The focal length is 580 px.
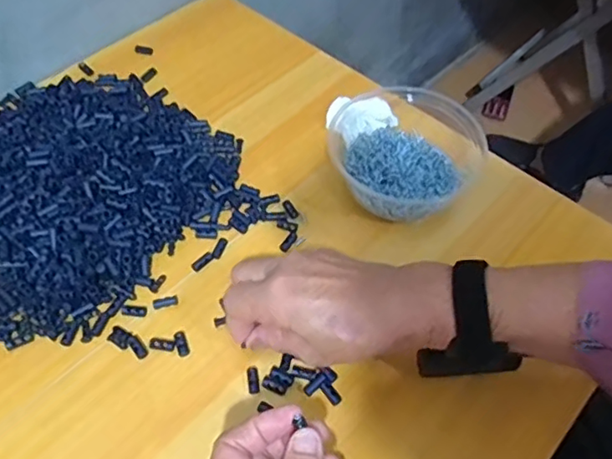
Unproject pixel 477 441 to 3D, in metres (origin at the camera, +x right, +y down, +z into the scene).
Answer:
(0.122, 0.150, 0.407)

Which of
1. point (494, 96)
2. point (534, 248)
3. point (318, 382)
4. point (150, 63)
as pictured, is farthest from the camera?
point (494, 96)

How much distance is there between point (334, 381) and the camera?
434 mm

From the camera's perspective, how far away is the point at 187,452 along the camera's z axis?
0.407 metres

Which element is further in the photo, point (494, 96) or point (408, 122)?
point (494, 96)

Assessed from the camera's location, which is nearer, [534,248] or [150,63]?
[534,248]

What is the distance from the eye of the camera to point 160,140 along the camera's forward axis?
56.3 cm

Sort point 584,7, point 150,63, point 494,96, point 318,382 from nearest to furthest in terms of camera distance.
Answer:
point 318,382, point 150,63, point 584,7, point 494,96

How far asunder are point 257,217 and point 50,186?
17.8 centimetres

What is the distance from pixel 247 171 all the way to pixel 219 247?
8.9cm

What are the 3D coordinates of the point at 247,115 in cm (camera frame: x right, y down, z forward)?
(-5.9, -11.7, 60.2)

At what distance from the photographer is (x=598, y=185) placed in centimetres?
122.5

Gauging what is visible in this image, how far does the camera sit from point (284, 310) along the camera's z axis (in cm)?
37.3

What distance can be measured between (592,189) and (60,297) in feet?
3.666

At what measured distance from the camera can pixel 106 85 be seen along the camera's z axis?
2.020 feet

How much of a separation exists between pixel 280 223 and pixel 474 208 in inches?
7.55

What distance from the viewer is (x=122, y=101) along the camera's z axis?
0.600 meters

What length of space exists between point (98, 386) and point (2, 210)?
18.7 centimetres

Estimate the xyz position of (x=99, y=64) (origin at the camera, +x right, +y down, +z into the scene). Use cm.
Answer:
(-22.4, -17.9, 64.5)

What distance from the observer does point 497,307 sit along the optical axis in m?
0.345

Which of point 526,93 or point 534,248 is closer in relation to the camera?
point 534,248

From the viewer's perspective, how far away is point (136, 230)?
0.491 meters

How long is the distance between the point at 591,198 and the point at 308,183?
913mm
